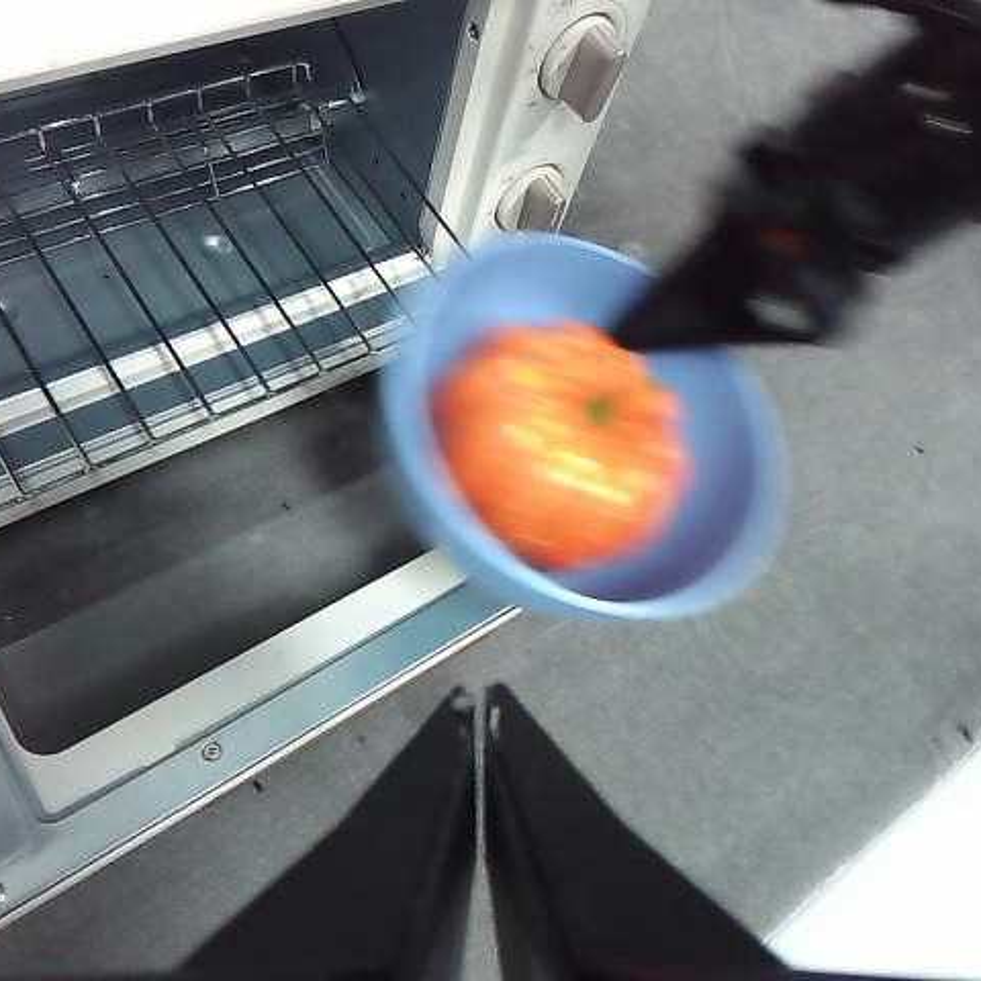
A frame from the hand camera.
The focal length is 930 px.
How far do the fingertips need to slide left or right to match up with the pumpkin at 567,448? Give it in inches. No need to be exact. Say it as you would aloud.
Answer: right one inch
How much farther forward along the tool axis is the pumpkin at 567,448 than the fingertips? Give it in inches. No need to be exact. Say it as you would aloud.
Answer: seven inches
